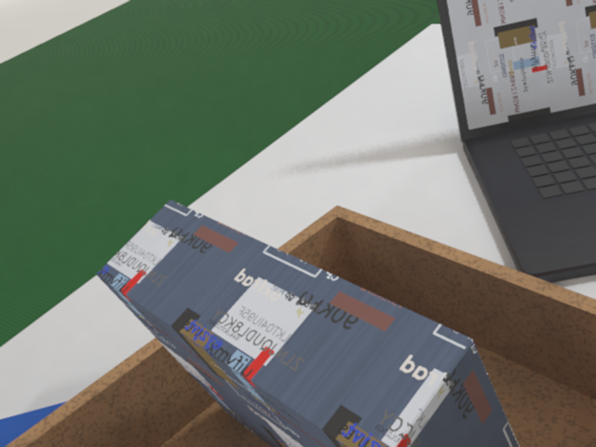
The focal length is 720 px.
Question: Check which of pixel (14, 308) and pixel (306, 232) is farther from the camera.
Answer: I think pixel (14, 308).

Question: Check which of pixel (349, 440) and pixel (508, 92) is farther from the camera.
Answer: I think pixel (508, 92).

Question: Check which of pixel (576, 136) and pixel (492, 370) is farther from the camera.
Answer: I think pixel (576, 136).

Question: What's the distance from my viewpoint to pixel (407, 220)? In cm, please.
Answer: The camera is 66.7 centimetres from pixel (407, 220).

